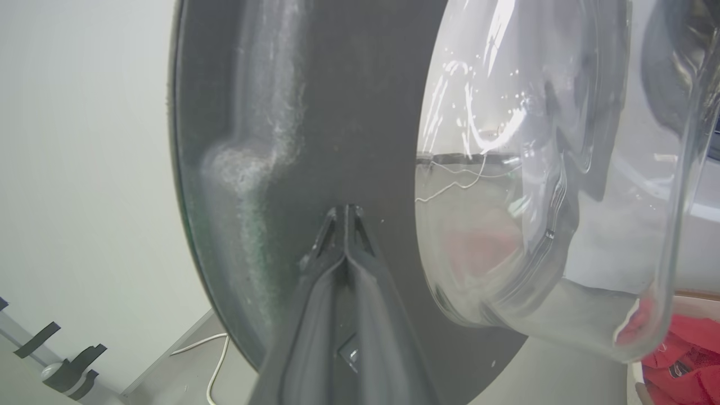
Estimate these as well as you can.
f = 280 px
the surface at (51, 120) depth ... 440 mm
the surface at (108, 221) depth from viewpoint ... 473 mm
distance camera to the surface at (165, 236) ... 548 mm
